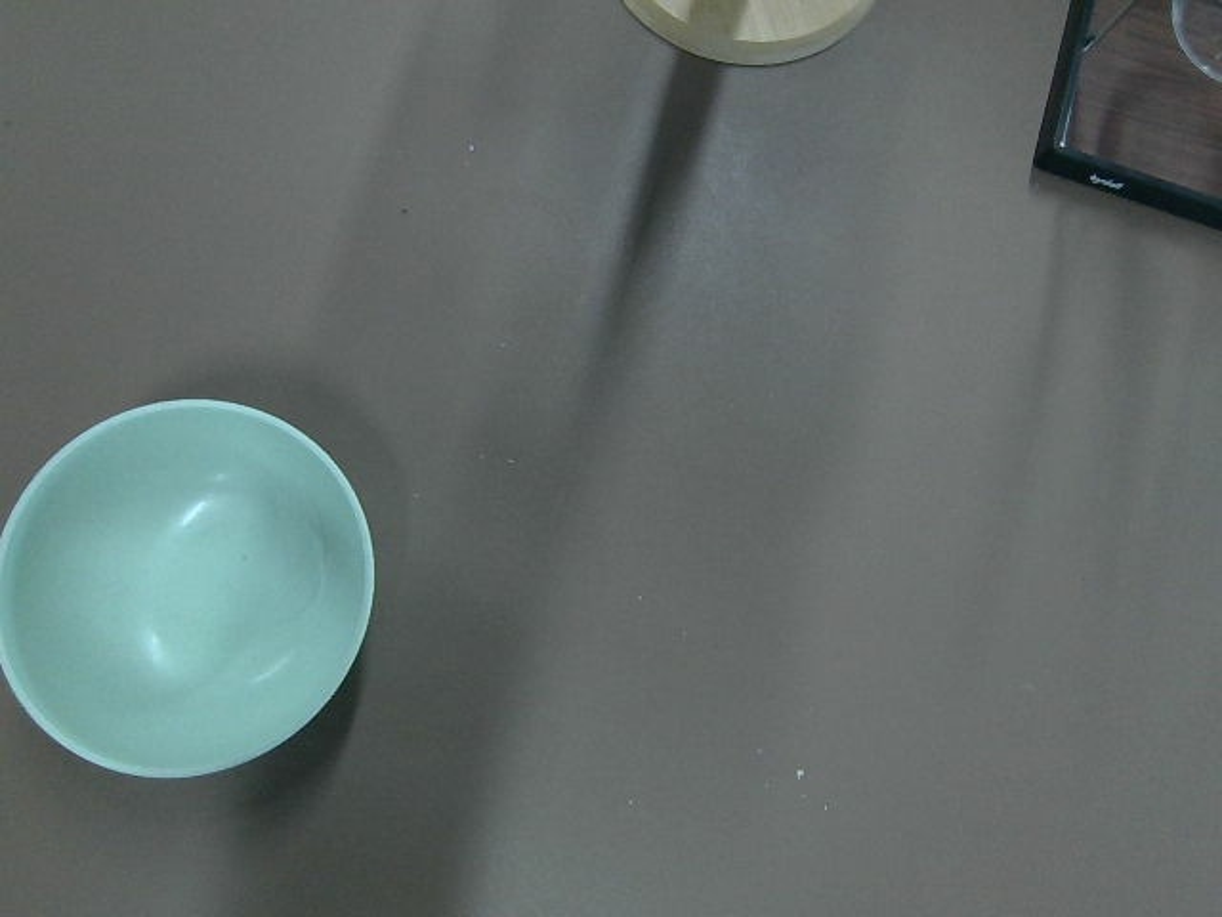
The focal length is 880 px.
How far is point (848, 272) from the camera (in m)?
0.42
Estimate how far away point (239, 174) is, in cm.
40.4
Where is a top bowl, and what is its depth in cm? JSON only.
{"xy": [188, 549], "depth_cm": 36.9}
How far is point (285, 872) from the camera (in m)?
0.36
